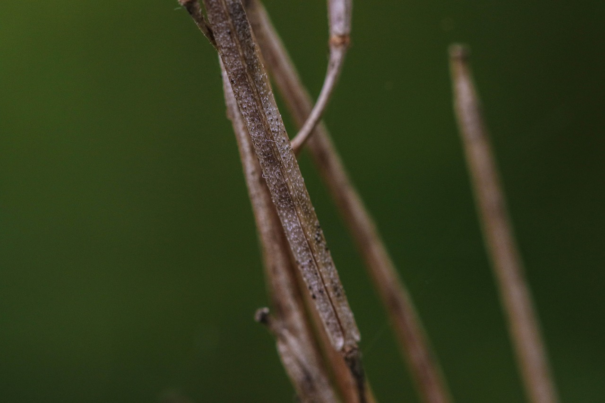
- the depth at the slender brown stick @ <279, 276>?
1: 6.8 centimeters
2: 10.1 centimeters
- 1
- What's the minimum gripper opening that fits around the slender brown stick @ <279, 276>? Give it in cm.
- 0.3 centimeters
